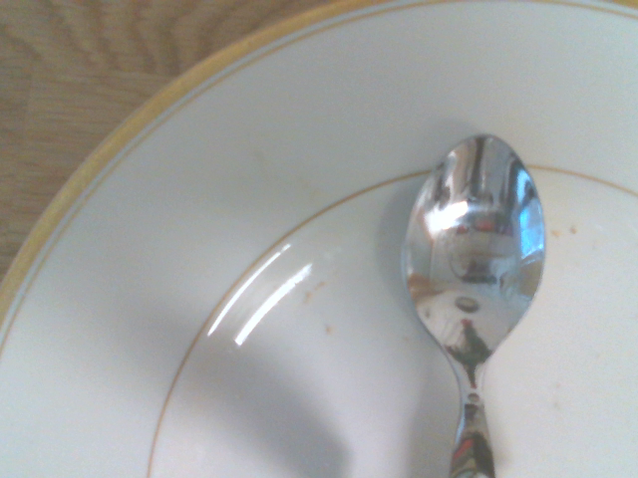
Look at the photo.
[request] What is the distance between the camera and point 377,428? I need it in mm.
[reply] approximately 148 mm
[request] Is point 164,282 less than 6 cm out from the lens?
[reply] no
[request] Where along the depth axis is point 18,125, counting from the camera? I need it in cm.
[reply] approximately 15.6 cm
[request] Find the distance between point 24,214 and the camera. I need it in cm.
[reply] approximately 15.5 cm
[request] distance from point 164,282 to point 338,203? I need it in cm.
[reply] approximately 4.5 cm
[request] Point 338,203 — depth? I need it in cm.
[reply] approximately 14.7 cm
